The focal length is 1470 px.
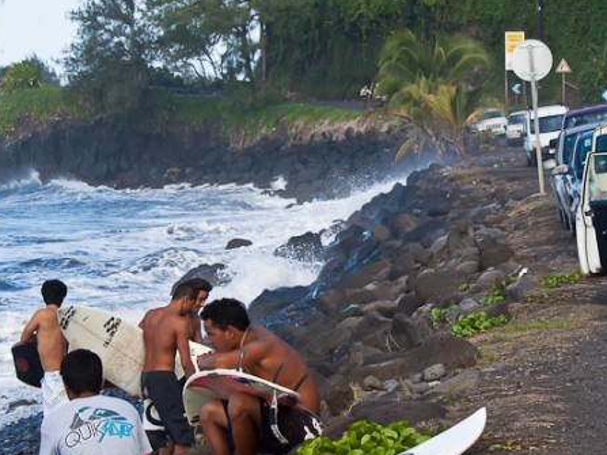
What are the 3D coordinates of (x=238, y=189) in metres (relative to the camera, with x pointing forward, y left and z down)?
(73.23, 3.22, -1.88)

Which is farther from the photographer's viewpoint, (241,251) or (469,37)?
(469,37)

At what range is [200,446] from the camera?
1121 cm

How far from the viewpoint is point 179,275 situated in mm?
32416

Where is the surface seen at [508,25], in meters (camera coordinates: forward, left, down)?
(70.16, -9.78, -9.65)

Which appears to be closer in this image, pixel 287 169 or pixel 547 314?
pixel 547 314

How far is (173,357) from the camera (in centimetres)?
1146

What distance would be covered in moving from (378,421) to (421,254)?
1437 centimetres

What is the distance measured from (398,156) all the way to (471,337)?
42.2 m

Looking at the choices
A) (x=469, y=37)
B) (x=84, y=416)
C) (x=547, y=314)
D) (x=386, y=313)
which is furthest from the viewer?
(x=469, y=37)

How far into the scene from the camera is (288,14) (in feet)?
257

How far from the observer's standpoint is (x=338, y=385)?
36.5ft

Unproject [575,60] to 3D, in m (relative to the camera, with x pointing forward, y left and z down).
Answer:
(66.46, -12.30, -7.58)

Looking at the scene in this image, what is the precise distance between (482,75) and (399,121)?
5061mm

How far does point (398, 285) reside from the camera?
2072 cm

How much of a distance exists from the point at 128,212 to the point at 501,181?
28453 millimetres

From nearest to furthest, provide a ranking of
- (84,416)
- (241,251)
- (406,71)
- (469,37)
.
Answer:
1. (84,416)
2. (241,251)
3. (406,71)
4. (469,37)

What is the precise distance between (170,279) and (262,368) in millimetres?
23680

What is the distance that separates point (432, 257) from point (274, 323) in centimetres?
271

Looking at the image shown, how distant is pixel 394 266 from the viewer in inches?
904

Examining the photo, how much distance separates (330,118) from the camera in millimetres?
72783

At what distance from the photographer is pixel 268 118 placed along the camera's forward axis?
79.2 meters
